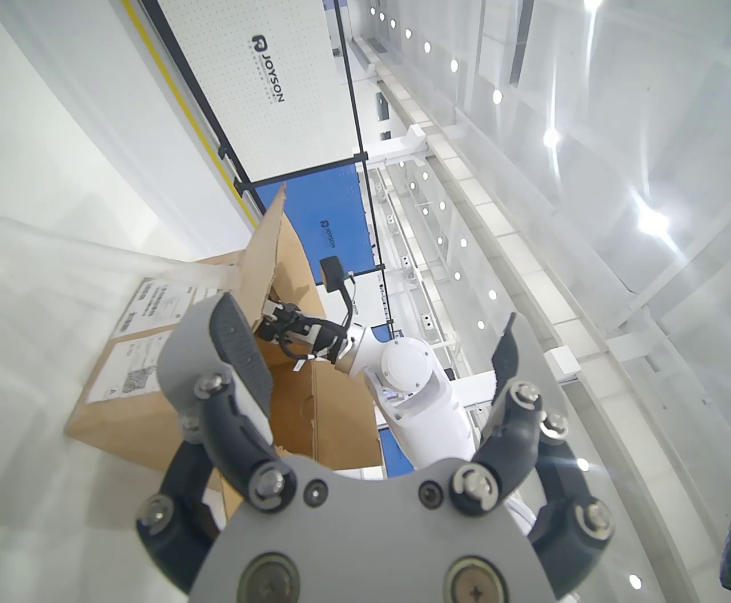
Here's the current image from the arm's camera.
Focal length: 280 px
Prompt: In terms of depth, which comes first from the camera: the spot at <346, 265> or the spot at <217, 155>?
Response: the spot at <217, 155>

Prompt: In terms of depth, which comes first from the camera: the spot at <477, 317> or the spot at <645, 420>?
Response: the spot at <645, 420>

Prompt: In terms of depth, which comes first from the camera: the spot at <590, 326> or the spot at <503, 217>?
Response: the spot at <590, 326>

